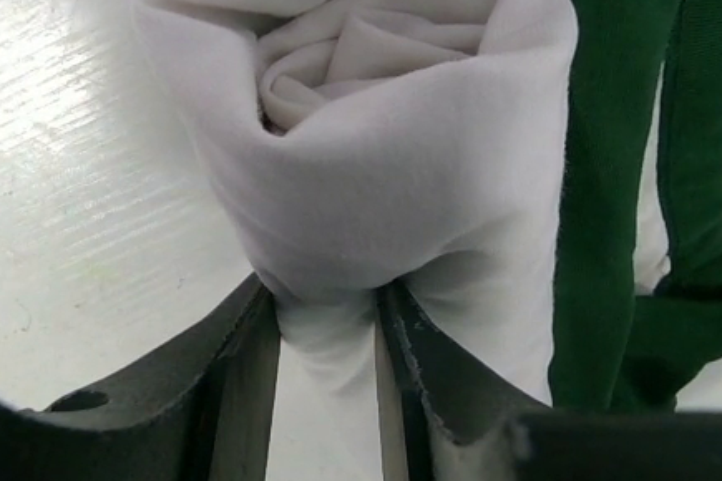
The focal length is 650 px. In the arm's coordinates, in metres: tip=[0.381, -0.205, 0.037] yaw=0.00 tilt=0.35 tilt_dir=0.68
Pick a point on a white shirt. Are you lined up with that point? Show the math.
White shirt: pixel (390, 136)
Going straight down, the gripper lands at: (328, 283)
Offset right in the image ~ 0.008 m
Offset up in the image ~ 0.045 m
Image right, in the arm's axes = (cos(yaw), sin(yaw)) = (cos(0.00), sin(0.00)) = (1.000, 0.000)
Image up, in the arm's axes = (-sin(yaw), cos(yaw)) = (0.000, 1.000)
Move = offset right * image right + offset up * image up = 0.008 * (1.000, 0.000) + 0.045 * (0.000, 1.000) = (0.008, 0.045) m
New position = tip + move = (0.381, -0.205) + (0.008, 0.045) = (0.389, -0.160) m
Distance to move = sqrt(0.008**2 + 0.045**2) = 0.046 m
Lined up (within 0.02 m)? 0.046 >= 0.02, so no
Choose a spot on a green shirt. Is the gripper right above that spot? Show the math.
Green shirt: pixel (623, 4)
Going straight down, the gripper lands at: (328, 283)
Offset right in the image ~ 0.072 m
Offset up in the image ~ 0.053 m
Image right, in the arm's axes = (cos(yaw), sin(yaw)) = (cos(0.00), sin(0.00)) = (1.000, 0.000)
Image up, in the arm's axes = (-sin(yaw), cos(yaw)) = (0.000, 1.000)
Move = offset right * image right + offset up * image up = 0.072 * (1.000, 0.000) + 0.053 * (0.000, 1.000) = (0.072, 0.053) m
New position = tip + move = (0.381, -0.205) + (0.072, 0.053) = (0.453, -0.152) m
Distance to move = sqrt(0.072**2 + 0.053**2) = 0.089 m
Lined up (within 0.02 m)? 0.089 >= 0.02, so no
